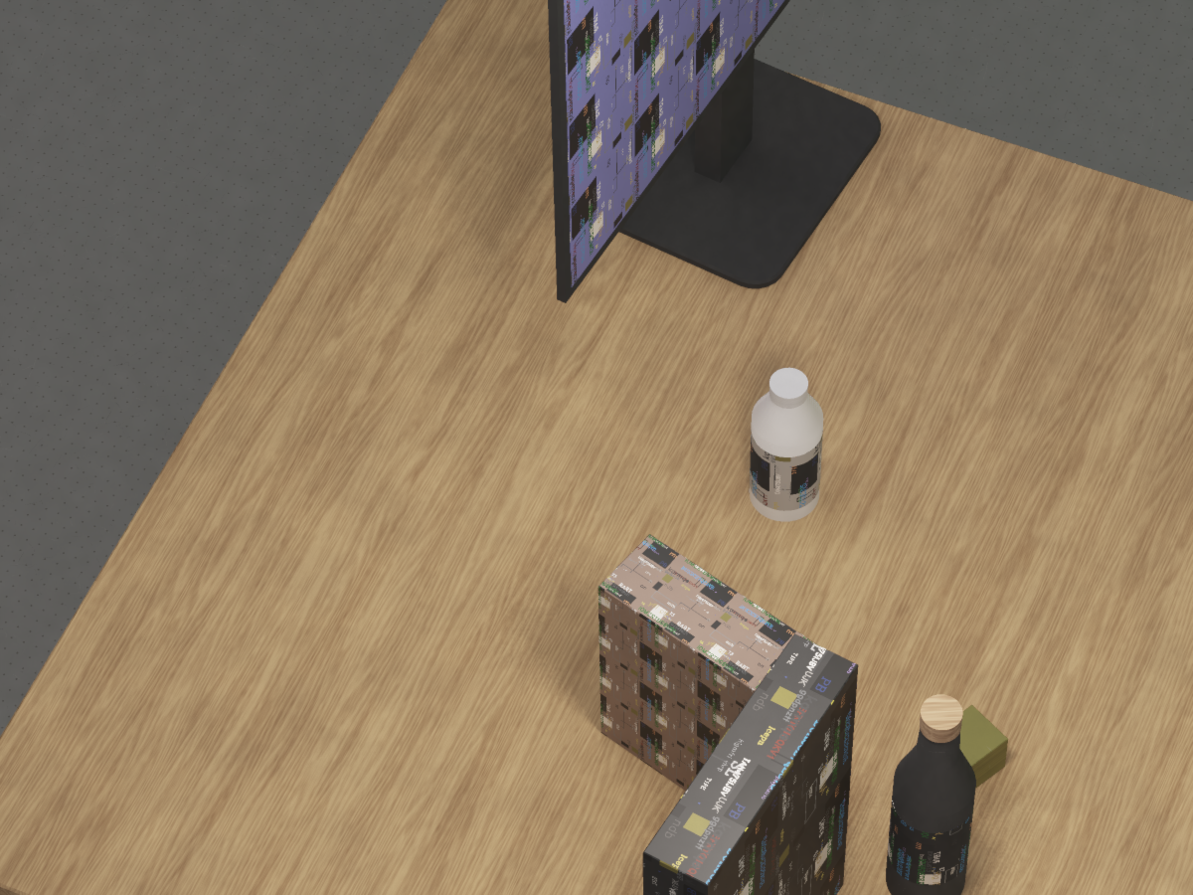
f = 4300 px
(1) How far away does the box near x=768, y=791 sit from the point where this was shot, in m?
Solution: 2.93 metres or so.
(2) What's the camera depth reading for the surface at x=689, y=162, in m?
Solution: About 3.64 metres from the camera.
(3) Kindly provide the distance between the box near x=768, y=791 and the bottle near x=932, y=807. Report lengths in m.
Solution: About 0.22 metres.
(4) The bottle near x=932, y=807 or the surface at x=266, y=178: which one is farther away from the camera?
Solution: The more distant is the surface at x=266, y=178.
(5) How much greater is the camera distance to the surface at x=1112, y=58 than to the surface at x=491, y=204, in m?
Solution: The surface at x=1112, y=58 is farther by 1.31 metres.
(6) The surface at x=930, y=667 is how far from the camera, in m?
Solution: About 3.35 metres from the camera.
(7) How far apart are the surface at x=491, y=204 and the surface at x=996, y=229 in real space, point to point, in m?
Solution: I get 0.43 metres.
